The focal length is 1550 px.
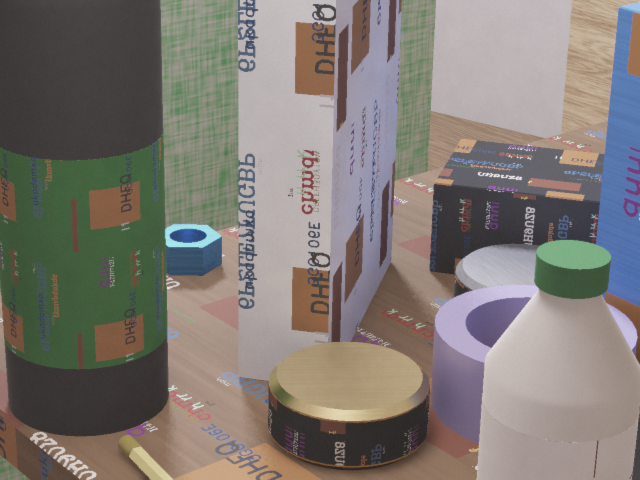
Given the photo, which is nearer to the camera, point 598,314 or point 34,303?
point 598,314

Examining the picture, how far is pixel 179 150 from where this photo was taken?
1414mm

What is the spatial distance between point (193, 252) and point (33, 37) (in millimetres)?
294

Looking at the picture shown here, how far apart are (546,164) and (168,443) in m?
0.359

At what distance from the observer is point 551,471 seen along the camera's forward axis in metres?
0.630

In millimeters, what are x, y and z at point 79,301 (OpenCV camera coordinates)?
(-122, 31, 789)

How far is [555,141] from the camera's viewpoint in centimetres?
127.7

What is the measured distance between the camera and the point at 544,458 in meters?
0.628

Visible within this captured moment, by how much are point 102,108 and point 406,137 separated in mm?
869

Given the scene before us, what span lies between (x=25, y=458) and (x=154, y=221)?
0.149m

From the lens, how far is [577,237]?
98.9 centimetres

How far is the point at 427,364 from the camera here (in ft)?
2.964

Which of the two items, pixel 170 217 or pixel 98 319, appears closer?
pixel 98 319

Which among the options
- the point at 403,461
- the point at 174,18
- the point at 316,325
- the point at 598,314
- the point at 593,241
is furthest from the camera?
the point at 174,18

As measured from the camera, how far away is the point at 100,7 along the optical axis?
73.5cm

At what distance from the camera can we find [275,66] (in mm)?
807

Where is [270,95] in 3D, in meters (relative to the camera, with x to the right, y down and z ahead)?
(-0.026, -0.076, 0.814)
